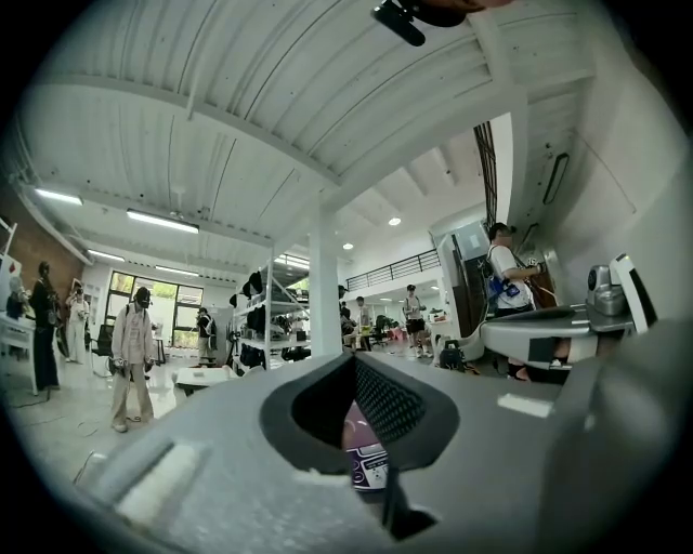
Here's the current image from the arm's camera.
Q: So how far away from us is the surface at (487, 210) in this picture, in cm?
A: 381.7cm
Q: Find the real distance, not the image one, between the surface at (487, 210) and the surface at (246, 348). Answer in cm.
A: 641.2cm
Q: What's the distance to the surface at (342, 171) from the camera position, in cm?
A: 179.1cm
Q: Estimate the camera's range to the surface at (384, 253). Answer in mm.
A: 6606mm
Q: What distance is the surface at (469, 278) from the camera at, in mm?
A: 4052mm
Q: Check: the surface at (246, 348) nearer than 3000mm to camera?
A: Yes
